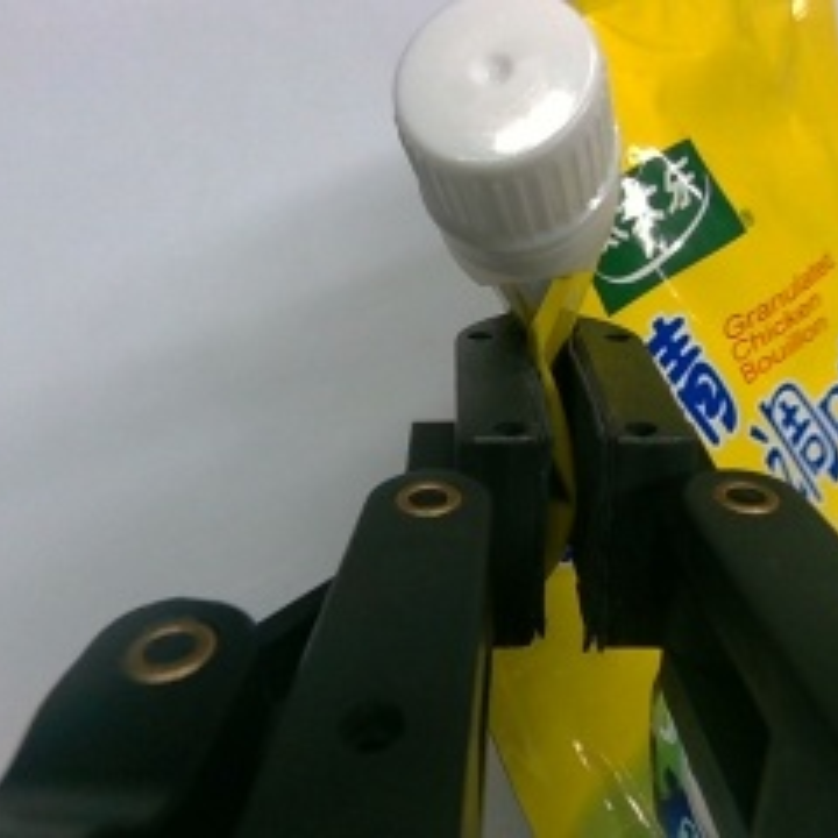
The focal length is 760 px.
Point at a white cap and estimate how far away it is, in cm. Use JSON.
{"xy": [508, 130], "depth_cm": 8.0}
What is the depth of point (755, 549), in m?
0.070
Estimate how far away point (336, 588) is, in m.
0.065
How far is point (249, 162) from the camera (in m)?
0.208
